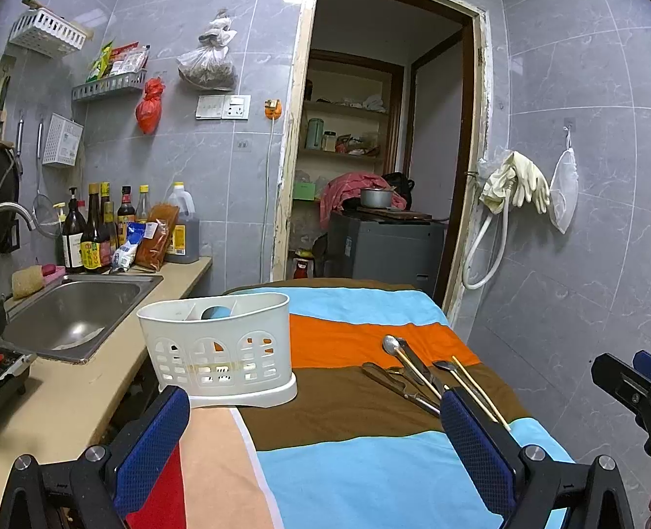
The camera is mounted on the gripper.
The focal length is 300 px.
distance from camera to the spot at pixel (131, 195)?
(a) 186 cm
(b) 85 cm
b
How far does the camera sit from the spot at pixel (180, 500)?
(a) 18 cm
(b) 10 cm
a
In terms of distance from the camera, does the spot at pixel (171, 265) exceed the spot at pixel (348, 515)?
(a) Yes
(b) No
a
